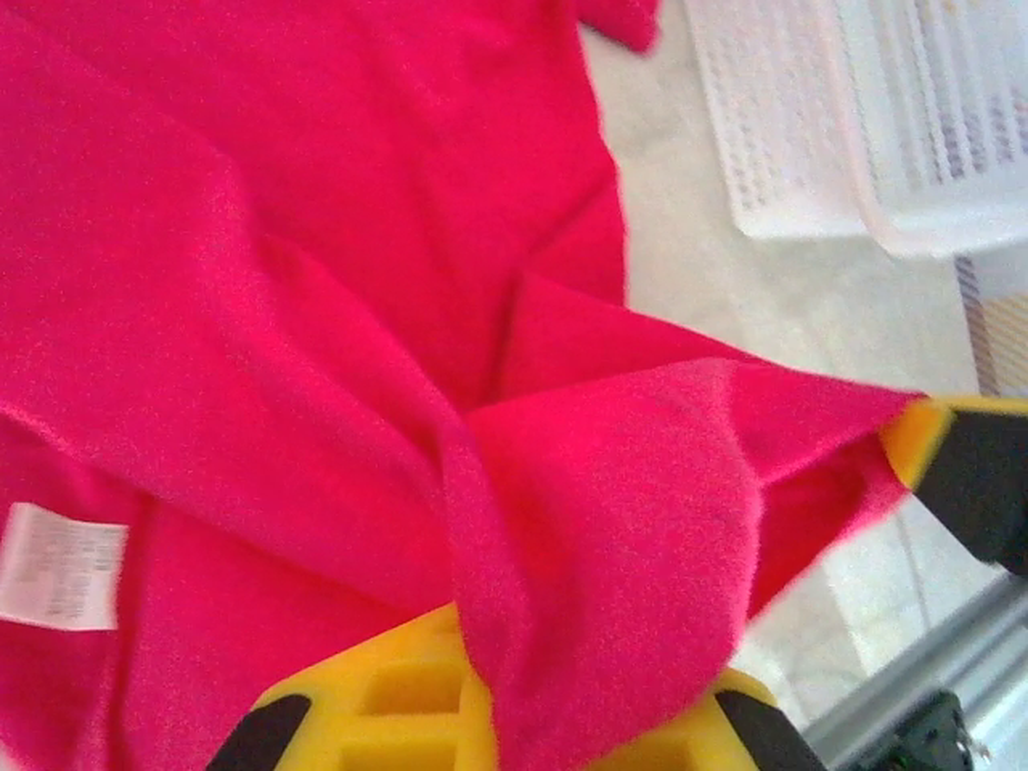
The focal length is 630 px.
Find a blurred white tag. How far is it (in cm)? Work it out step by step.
Location: (57, 566)
Opposite edges: (54, 628), (66, 518)
Size in pixels = √((66 − 54)² + (628 − 518)²) = 111 px
Actual size ≈ 3.8 cm
Distance from the camera = focal length × actual size ÷ size in pixels = 630 × 3.8 ÷ 111 = 21.6 cm
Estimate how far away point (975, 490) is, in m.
0.224
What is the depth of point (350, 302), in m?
0.265
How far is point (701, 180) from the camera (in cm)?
39.0
